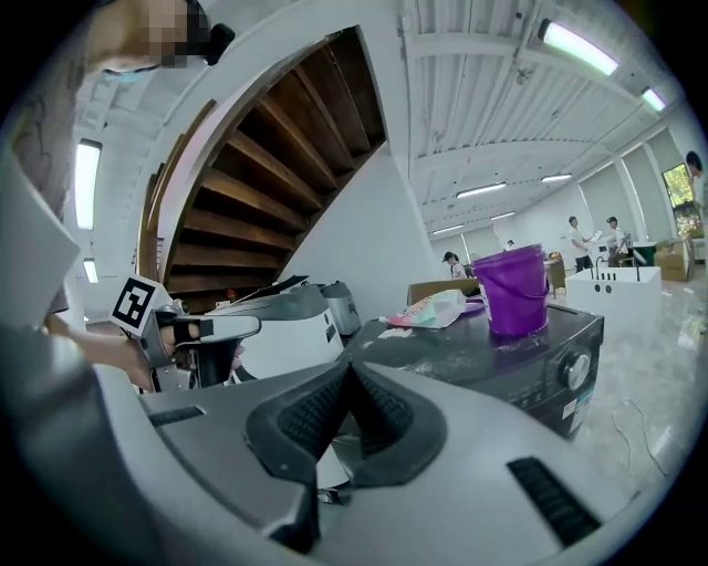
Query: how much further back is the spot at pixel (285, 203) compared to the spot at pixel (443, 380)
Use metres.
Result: 1.18
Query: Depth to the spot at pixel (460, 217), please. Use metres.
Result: 3.47
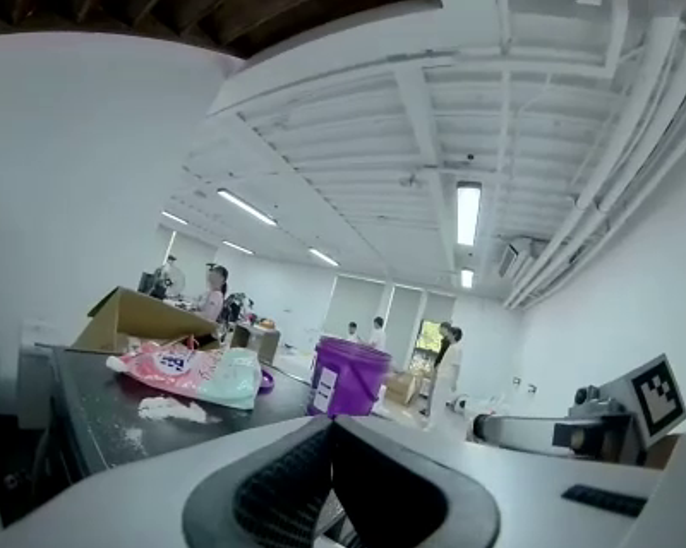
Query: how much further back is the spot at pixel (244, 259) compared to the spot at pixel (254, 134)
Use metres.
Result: 1.99
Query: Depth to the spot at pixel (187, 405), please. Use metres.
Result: 0.35
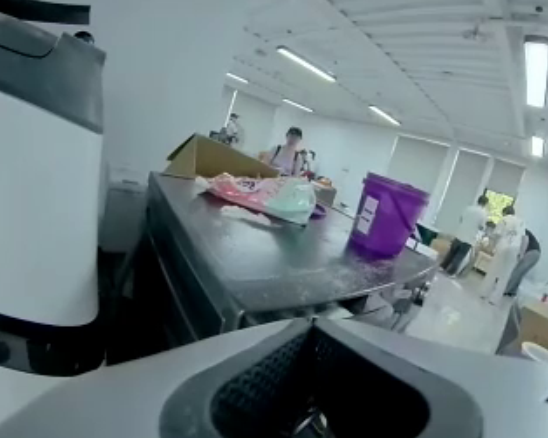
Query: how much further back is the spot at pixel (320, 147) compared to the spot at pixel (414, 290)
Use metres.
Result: 3.71
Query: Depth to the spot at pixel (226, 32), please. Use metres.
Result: 1.35
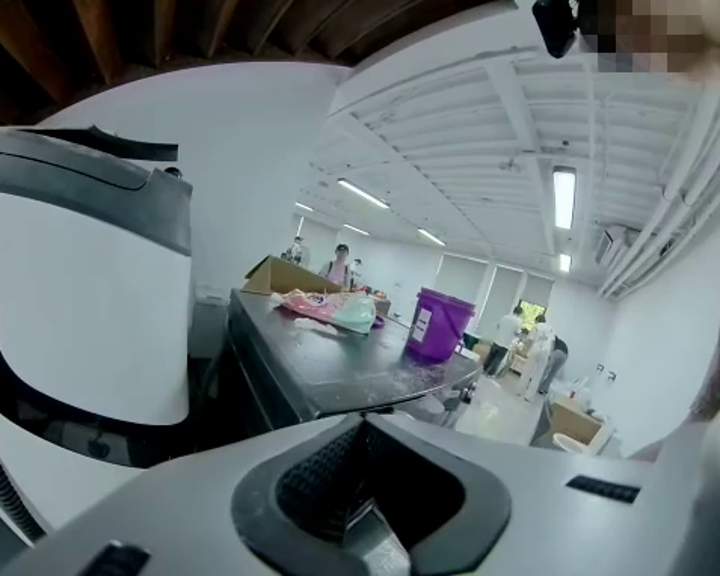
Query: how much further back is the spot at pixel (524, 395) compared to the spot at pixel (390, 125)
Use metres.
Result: 0.81
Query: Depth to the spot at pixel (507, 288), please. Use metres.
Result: 3.95
